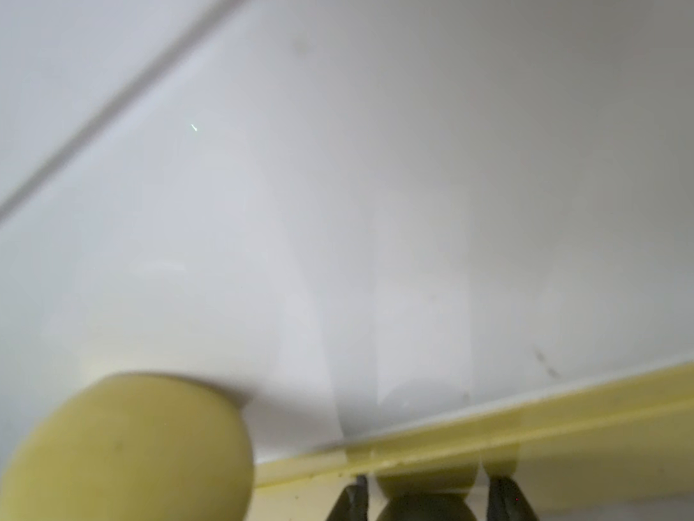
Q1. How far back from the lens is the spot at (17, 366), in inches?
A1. 2.7 in

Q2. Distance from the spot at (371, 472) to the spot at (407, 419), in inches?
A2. 1.1 in

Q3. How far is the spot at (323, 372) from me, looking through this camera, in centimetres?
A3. 6.4 cm

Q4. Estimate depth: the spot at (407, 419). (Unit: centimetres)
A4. 7.3 cm

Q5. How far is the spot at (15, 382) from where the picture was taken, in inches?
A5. 2.9 in

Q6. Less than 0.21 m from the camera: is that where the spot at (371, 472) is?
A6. yep

